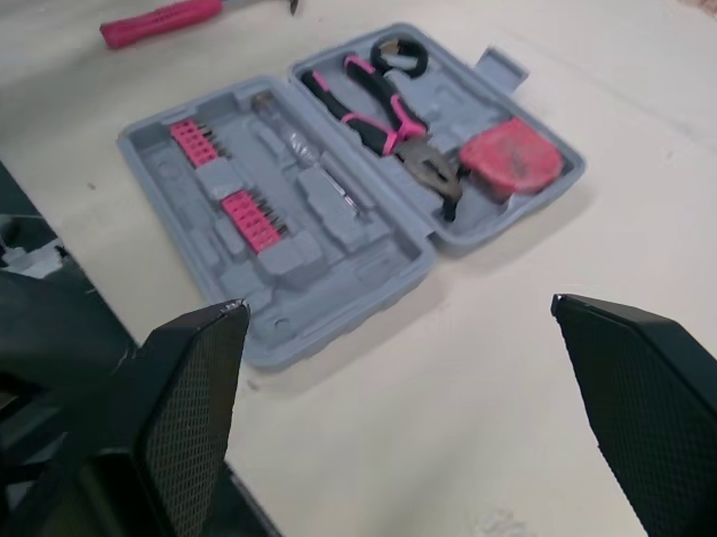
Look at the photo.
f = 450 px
Query: Work out which of pixel (x=169, y=493) and pixel (x=387, y=86) is closer to the camera.
Result: pixel (x=169, y=493)
Query: Estimate depth: pixel (x=111, y=85). I need it in inches. Leave out the unit.
Result: 14.3
Query: Relative to the camera, is pixel (x=21, y=89) nearer than pixel (x=292, y=321)? Answer yes or no.
Result: no
Query: What distance is there between pixel (x=387, y=86) and pixel (x=292, y=321) in inches? Leave out the unit.
Result: 7.7
Query: What's the distance from my viewpoint to pixel (x=148, y=405) in inches? Leave out the unit.
Result: 2.4
